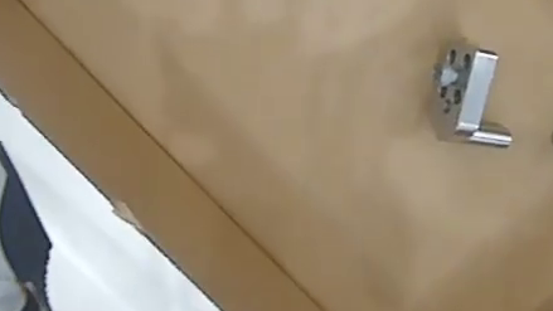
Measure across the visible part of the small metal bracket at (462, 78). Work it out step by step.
Real size ≈ 4.3 cm
Endpoints: (456, 42), (474, 142)
Apparent size = √((474 − 456)² + (142 − 42)²) = 102 px
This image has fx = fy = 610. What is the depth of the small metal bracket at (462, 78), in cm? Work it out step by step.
Distance from the camera = focal length × real size ÷ apparent size = 610 × 4.3 ÷ 102 = 25.7 cm
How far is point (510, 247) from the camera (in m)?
0.283
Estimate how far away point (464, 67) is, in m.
0.248
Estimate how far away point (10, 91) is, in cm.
20.4
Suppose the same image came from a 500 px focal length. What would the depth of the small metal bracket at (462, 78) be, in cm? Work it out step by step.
Distance from the camera = focal length × real size ÷ apparent size = 500 × 4.3 ÷ 102 = 21.1 cm
